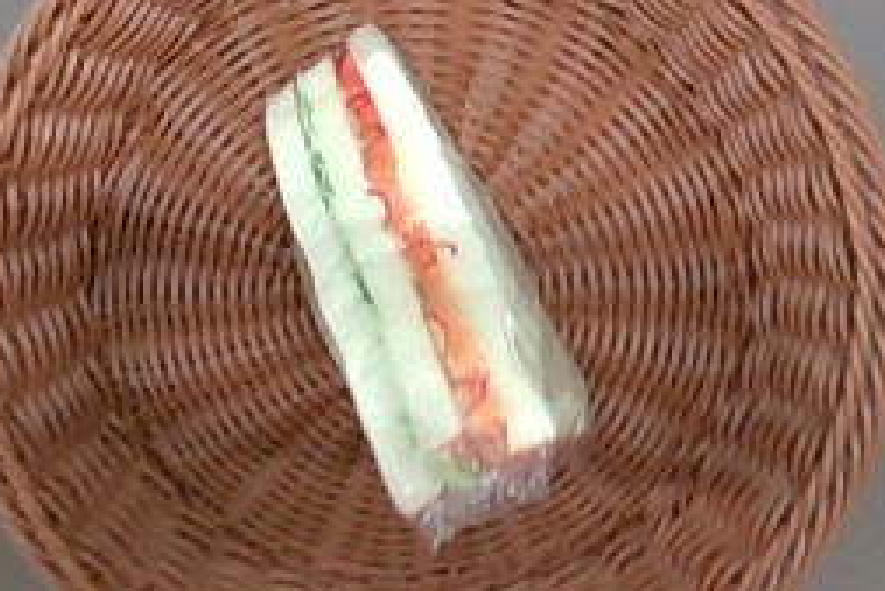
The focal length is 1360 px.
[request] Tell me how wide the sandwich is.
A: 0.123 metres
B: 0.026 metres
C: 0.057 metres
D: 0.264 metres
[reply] C
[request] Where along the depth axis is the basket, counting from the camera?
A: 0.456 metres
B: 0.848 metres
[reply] A
